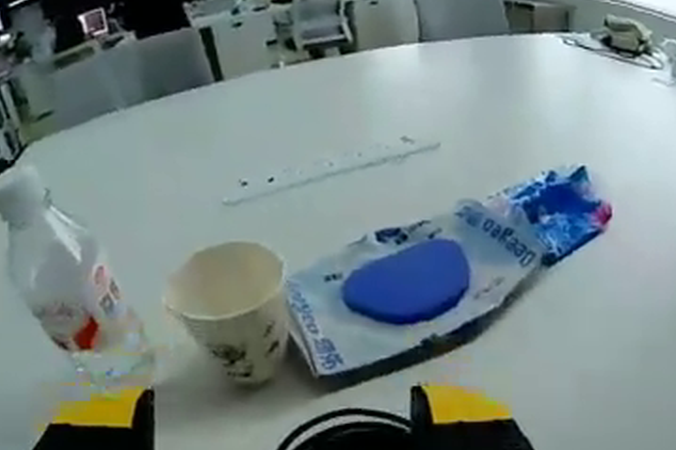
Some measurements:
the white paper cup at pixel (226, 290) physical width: 0.08 meters
